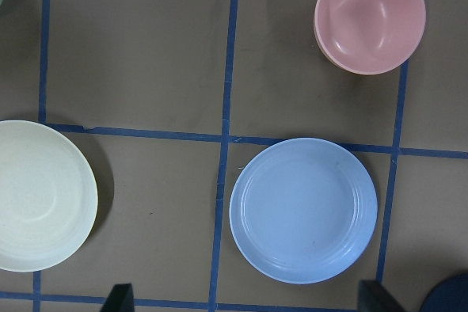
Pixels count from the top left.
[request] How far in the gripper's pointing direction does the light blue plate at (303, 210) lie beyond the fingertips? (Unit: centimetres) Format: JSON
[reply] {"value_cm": 35.2}
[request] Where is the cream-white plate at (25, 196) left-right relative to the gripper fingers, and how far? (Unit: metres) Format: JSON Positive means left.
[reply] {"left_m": 0.269}
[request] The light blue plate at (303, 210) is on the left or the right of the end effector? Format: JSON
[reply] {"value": "right"}
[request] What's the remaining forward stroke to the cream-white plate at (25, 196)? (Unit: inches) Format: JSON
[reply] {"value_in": 13.1}
